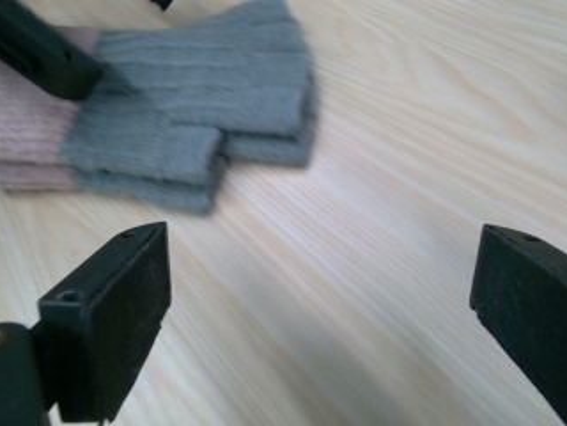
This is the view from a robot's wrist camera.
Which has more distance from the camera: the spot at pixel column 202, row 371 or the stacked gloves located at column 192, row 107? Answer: stacked gloves located at column 192, row 107
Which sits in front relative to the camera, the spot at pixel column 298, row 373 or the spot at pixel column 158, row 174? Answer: spot at pixel column 298, row 373
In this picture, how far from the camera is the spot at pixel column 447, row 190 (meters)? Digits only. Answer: 0.153
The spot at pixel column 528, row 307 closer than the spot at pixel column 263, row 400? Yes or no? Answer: yes
